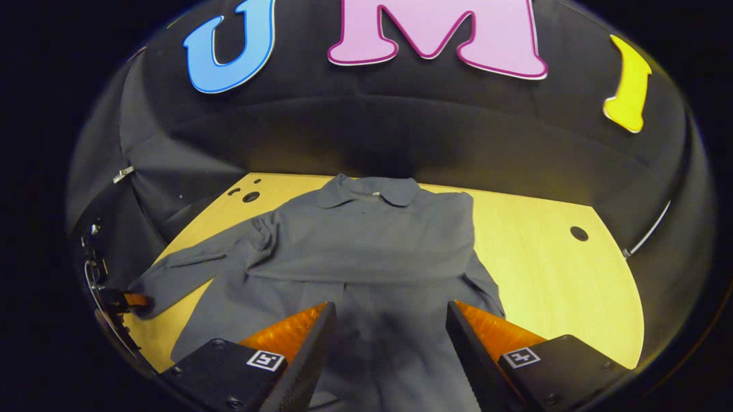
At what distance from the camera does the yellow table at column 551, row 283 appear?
Around 25.0 centimeters.
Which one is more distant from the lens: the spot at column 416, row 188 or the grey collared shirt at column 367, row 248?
That's the spot at column 416, row 188.
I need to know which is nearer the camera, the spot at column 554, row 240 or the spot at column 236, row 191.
It looks like the spot at column 554, row 240 is nearer.
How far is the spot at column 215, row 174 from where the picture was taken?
Estimated at 67.6 centimeters.
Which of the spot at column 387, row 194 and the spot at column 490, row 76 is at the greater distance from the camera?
That's the spot at column 387, row 194.
